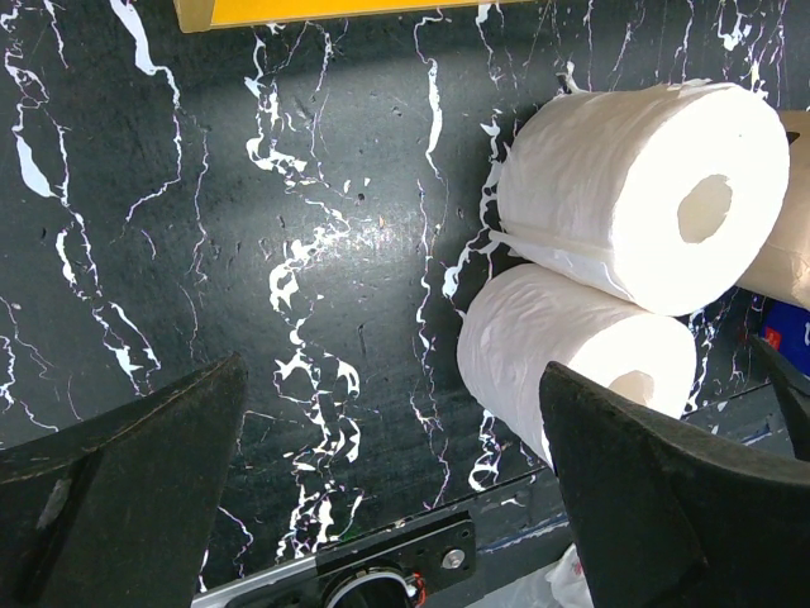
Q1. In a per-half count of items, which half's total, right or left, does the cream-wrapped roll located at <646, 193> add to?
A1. right

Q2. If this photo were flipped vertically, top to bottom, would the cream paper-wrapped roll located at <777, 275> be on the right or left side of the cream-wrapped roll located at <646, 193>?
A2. right

